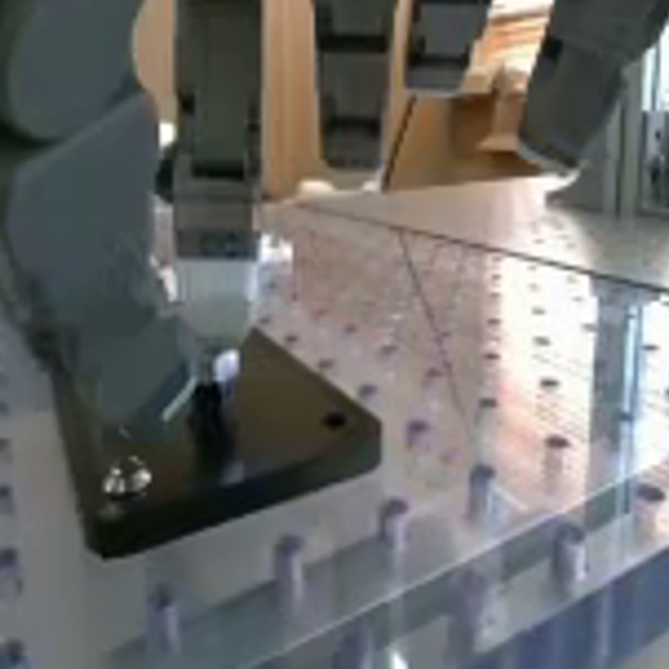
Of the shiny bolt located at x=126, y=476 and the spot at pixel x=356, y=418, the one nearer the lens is the shiny bolt located at x=126, y=476.
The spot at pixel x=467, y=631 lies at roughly 10.2 centimetres from the camera.
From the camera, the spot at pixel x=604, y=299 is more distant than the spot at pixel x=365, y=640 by 16.5 centimetres.
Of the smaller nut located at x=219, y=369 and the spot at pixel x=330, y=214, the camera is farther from the spot at pixel x=330, y=214.
